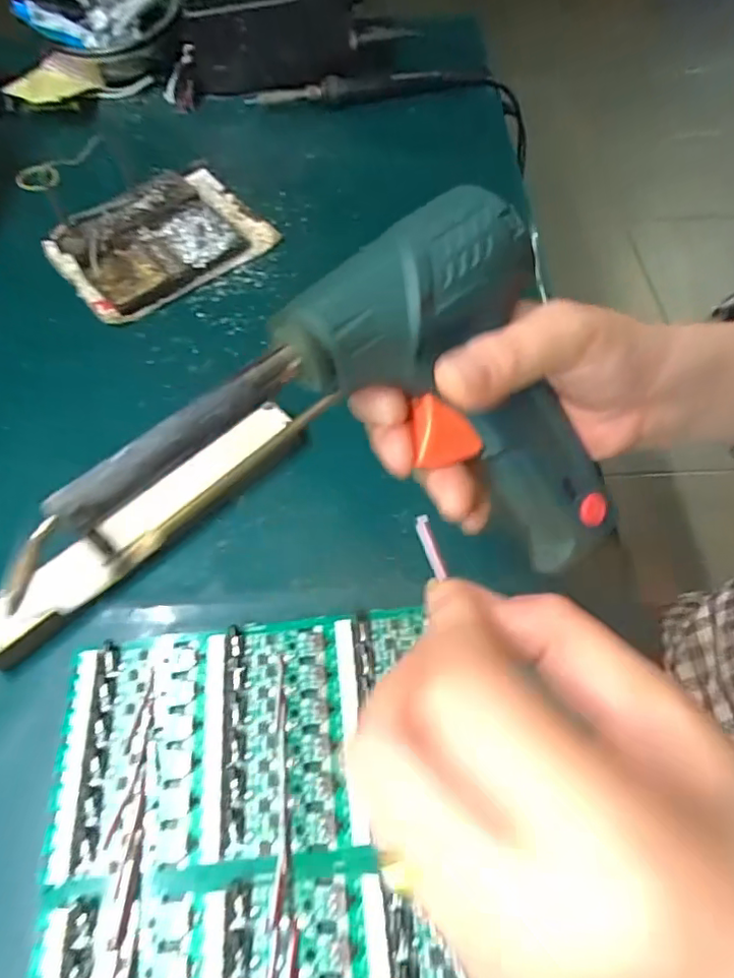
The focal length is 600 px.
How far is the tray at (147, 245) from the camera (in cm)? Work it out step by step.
Opposite edges: (71, 286), (239, 198)
Actual size: about 14.6 cm
Size in pixels = sqrt((239 - 71)^2 + (286 - 198)^2) = 190 px
Distance = focal length * actual size / size in pixels = 600 * 14.6 / 190 = 46.1 cm
